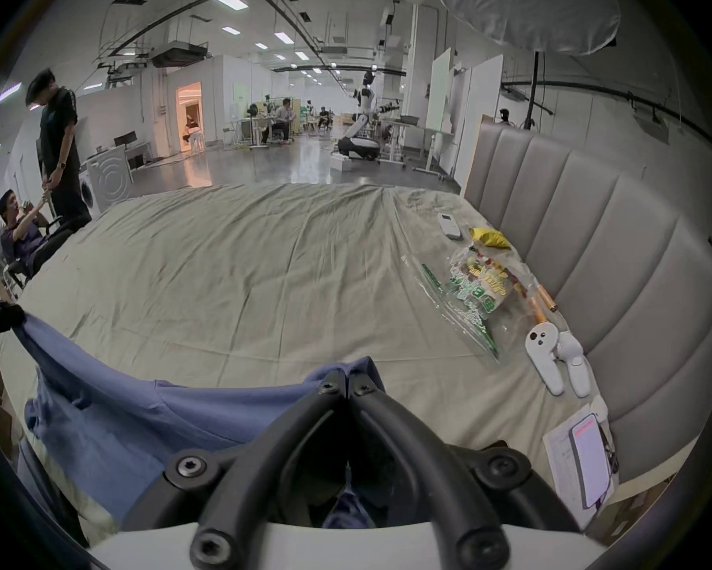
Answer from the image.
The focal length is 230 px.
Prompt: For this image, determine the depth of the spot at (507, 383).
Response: ~27.7 cm

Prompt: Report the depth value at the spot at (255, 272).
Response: ~41.6 cm

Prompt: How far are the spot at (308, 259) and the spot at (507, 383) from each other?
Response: ~42.9 cm

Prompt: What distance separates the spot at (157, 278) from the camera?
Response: ~37.0 cm

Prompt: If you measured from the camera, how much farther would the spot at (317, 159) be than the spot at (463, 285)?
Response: ~298.2 cm

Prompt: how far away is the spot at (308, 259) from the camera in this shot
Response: ~46.0 cm

